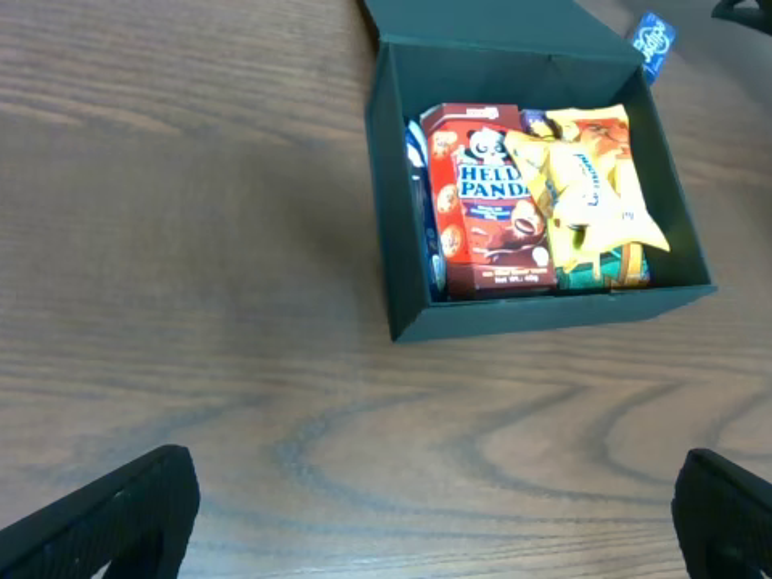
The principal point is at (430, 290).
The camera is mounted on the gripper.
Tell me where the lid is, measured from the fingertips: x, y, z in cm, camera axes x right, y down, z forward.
(8.9, -23.7, 30.3)
